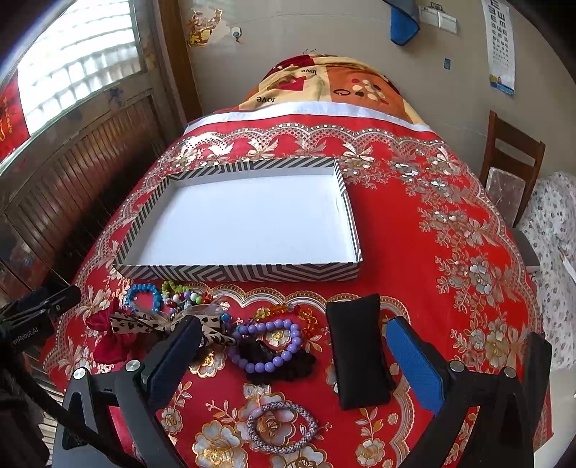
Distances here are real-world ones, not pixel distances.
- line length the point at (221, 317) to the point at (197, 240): 146 millimetres
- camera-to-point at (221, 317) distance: 202 millimetres
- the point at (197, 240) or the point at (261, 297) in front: the point at (261, 297)
